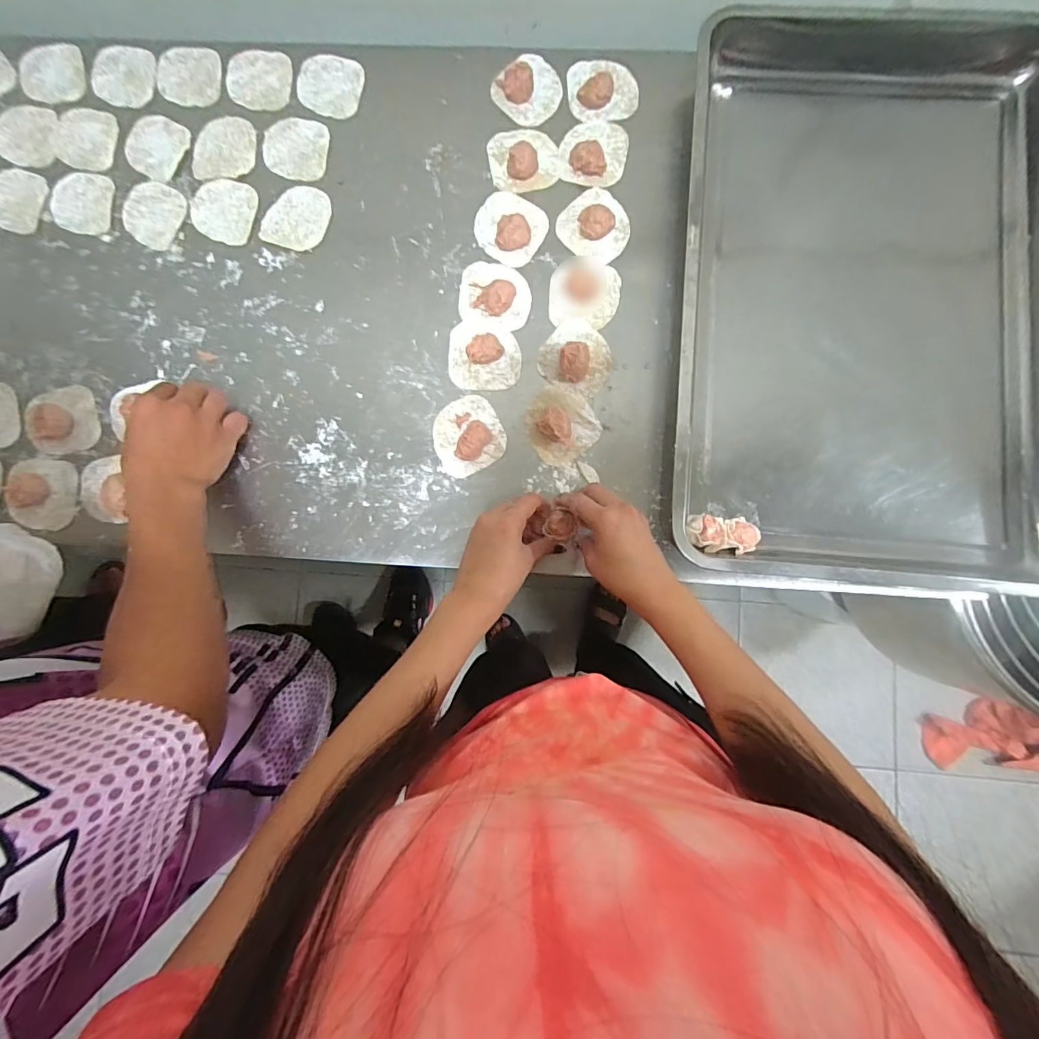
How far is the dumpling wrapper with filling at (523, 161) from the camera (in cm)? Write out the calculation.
Opposite edges: (488, 161), (558, 161)
Physical size ≈ 7.8 cm
Size in the image = 558 - 488 = 70 px
Focal length ≈ 470 px
Distance from the camera = focal length * physical size / size in the image = 470 * 7.8 / 70 = 52.4 cm
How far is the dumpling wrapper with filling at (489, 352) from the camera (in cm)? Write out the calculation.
Opposite edges: (447, 356), (521, 356)
Physical size ≈ 7.9 cm
Size in the image = 521 - 447 = 74 px
Distance from the camera = focal length * physical size / size in the image = 470 * 7.9 / 74 = 50.2 cm
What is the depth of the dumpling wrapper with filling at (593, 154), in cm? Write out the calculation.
Opposite edges: (558, 154), (627, 154)
Physical size ≈ 7.7 cm
Size in the image = 627 - 558 = 69 px
Distance from the camera = focal length * physical size / size in the image = 470 * 7.7 / 69 = 52.4 cm
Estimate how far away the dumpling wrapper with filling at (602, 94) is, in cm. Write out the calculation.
Opposite edges: (566, 90), (639, 90)
Physical size ≈ 8.2 cm
Size in the image = 639 - 566 = 73 px
Distance from the camera = focal length * physical size / size in the image = 470 * 8.2 / 73 = 52.8 cm
